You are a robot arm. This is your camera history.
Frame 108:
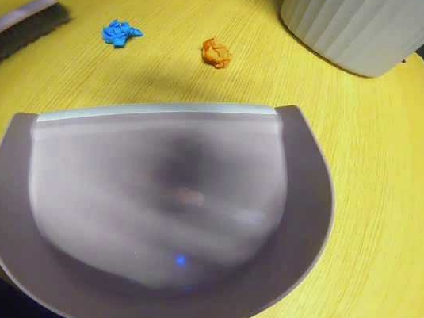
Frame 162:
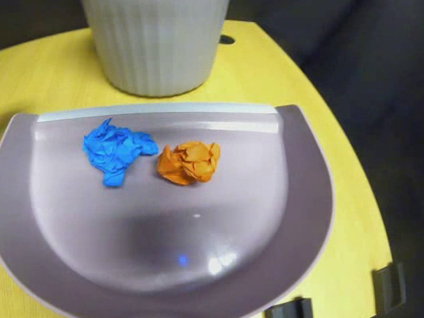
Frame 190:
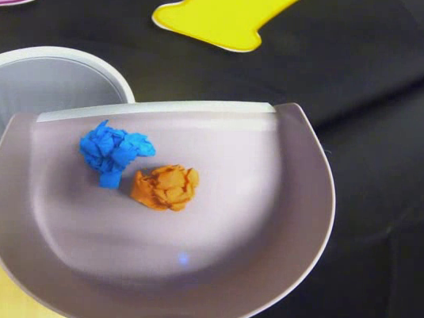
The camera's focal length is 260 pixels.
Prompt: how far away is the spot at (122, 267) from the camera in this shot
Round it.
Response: 5 inches.

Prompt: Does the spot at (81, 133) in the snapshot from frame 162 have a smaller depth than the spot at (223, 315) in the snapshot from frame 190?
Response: No.

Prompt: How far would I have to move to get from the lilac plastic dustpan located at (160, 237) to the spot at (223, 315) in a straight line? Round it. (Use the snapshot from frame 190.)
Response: 3 inches.

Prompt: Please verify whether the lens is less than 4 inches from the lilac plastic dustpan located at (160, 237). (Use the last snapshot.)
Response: No.

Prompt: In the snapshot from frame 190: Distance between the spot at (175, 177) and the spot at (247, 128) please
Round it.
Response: 3 inches.

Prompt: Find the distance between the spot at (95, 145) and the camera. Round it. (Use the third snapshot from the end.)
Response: 6 inches.

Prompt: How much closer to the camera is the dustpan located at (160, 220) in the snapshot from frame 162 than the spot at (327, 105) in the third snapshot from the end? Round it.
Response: 4 inches.

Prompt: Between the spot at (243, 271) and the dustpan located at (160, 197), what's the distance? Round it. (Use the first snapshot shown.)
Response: 3 inches.

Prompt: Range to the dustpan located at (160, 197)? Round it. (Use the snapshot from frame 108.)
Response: 6 inches.

